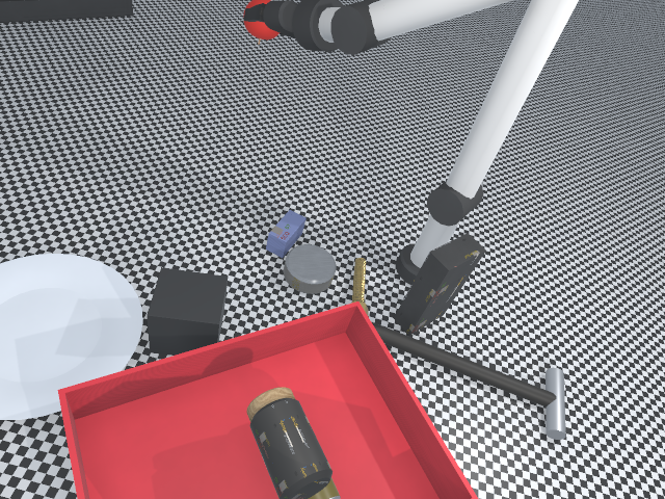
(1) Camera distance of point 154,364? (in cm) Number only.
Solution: 61.5
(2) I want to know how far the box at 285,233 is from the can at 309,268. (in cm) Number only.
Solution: 7.8
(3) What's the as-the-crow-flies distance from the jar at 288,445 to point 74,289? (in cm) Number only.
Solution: 41.1
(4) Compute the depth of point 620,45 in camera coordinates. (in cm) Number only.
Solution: 199.9
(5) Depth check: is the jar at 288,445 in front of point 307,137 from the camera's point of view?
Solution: yes
